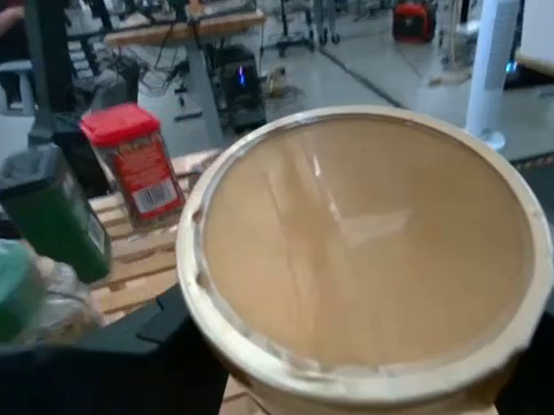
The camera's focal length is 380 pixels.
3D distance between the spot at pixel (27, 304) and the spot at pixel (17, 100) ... 2.71 metres.
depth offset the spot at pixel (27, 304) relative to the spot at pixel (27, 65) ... -2.11 metres.
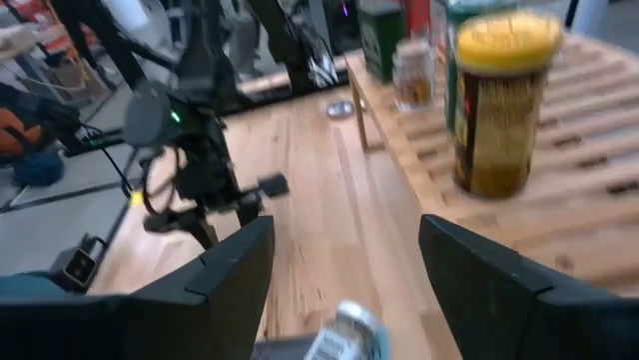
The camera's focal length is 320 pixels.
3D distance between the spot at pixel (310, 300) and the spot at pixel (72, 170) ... 3.03 metres.
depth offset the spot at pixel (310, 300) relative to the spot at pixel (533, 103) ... 0.21 metres.
